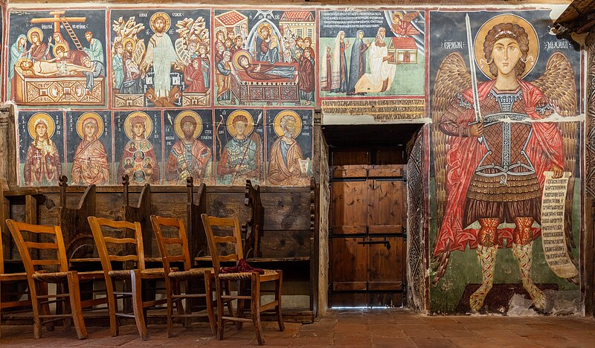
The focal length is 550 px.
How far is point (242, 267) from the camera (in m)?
4.270
